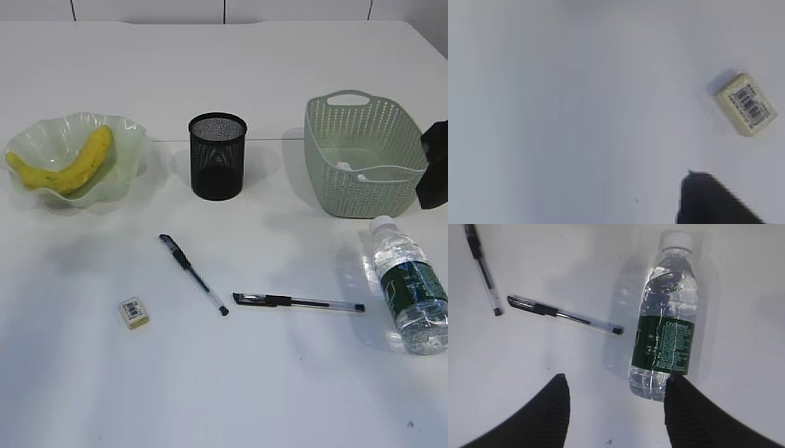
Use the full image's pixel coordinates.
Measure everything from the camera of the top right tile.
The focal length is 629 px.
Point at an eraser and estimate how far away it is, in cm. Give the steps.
Position in the image: (747, 104)
Opposite edges: (727, 82), (762, 128)
Size in the image = √((762 − 727)² + (128 − 82)²) = 58 px
Real size ≈ 3.3 cm
Depth = focal length × real size ÷ size in the image = 629 × 3.3 ÷ 58 = 35.8 cm
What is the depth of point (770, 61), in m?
0.387
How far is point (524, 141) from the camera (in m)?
0.352
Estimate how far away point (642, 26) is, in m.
0.375
